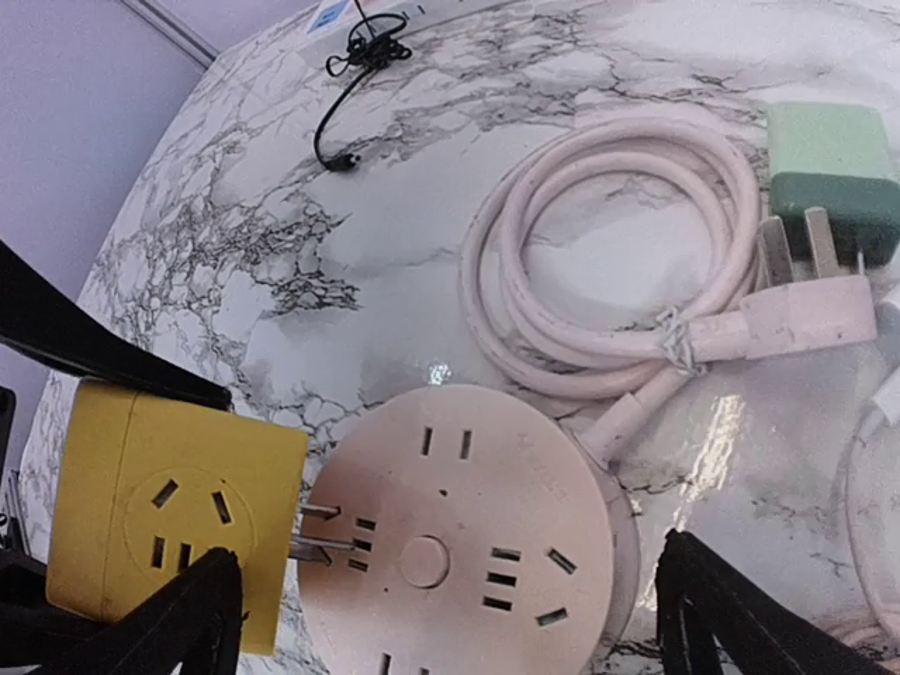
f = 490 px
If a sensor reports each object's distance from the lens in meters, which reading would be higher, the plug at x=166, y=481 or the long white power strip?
The long white power strip.
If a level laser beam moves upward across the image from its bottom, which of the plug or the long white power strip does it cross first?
The plug.
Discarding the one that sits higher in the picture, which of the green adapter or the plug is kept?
The plug.
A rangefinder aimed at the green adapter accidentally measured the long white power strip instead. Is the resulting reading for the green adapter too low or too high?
Too high.
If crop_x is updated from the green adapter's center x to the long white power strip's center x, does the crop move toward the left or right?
Left.
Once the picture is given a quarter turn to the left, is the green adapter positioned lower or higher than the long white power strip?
Higher.
